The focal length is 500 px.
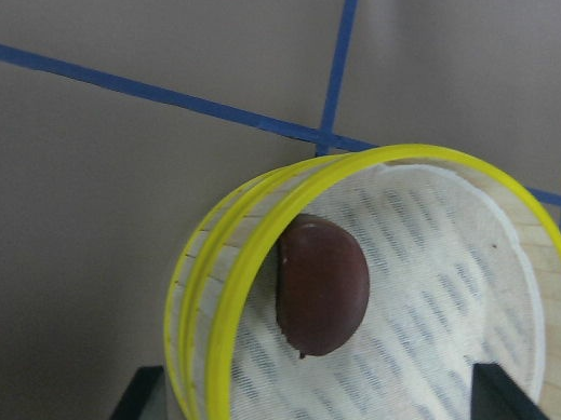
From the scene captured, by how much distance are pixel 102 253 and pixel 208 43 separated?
0.156 metres

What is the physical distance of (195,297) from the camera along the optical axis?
0.262 meters

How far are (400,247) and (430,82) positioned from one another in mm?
179

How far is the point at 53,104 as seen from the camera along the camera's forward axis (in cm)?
30.5

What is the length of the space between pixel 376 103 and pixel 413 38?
6.4 cm

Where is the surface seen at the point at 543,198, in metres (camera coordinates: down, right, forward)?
(-0.011, 0.230, 0.439)

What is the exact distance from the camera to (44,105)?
0.996ft

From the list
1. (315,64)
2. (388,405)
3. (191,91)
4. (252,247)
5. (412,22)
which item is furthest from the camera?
(412,22)

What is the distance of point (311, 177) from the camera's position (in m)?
0.240

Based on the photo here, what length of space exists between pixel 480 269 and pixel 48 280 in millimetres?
261

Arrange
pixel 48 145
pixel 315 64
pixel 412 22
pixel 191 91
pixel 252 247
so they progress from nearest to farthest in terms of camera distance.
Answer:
pixel 252 247 → pixel 48 145 → pixel 191 91 → pixel 315 64 → pixel 412 22

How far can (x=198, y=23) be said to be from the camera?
0.336m

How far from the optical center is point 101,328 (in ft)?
1.030

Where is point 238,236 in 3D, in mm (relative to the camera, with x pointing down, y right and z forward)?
(13, -21, 246)

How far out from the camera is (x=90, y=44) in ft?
1.025

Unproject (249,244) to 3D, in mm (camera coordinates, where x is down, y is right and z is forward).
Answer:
(15, -14, 224)

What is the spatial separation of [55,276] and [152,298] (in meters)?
0.060

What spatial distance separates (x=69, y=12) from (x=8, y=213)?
13.0 cm

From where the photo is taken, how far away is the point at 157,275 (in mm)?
326

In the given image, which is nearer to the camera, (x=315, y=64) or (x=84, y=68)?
(x=84, y=68)

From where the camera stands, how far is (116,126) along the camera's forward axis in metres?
0.318

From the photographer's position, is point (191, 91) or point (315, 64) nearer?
point (191, 91)

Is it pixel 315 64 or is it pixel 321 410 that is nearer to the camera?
pixel 321 410
